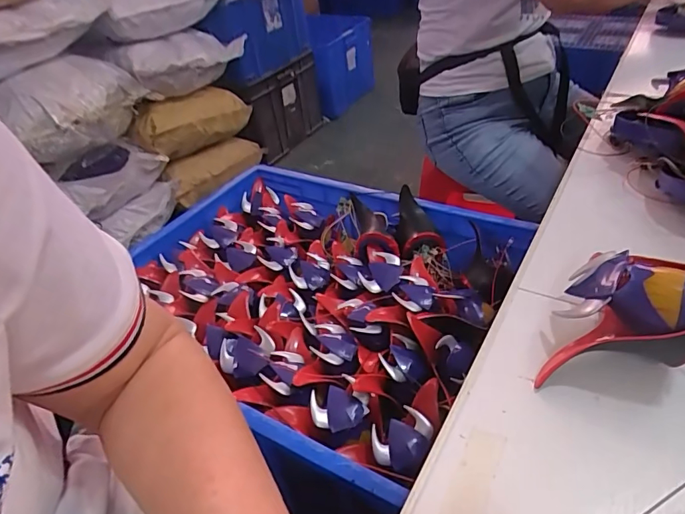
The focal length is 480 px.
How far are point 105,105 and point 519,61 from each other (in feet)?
3.778

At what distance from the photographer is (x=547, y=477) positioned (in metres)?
0.237

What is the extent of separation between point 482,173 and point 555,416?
685 mm

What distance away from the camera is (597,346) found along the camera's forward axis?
26.3cm

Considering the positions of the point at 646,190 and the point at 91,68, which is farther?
the point at 91,68

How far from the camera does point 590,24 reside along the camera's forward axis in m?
1.911

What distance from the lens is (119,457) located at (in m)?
0.278

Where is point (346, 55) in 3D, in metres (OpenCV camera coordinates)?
(0.022, -1.016, 2.409)

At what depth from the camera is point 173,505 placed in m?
0.234

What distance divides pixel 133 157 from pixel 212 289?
3.651 ft

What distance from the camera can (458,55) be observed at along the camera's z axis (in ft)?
2.828

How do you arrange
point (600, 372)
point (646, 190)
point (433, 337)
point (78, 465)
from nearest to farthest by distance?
point (600, 372) → point (78, 465) → point (646, 190) → point (433, 337)

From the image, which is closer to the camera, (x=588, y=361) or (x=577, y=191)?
(x=588, y=361)

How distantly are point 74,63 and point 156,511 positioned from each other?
1.420 m

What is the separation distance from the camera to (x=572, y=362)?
0.935 ft

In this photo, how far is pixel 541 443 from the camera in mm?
252

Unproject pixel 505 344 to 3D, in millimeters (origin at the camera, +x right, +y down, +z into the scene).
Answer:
(108, 58, 307)

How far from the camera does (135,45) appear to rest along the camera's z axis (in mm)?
1527

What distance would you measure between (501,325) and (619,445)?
0.333ft

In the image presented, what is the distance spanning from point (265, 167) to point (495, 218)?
410 mm

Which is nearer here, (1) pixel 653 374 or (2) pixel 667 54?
(1) pixel 653 374

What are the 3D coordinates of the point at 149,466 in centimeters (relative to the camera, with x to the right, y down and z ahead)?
(-9.9, 10.9, 25.7)

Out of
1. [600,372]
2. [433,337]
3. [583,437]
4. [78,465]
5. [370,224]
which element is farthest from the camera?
[370,224]
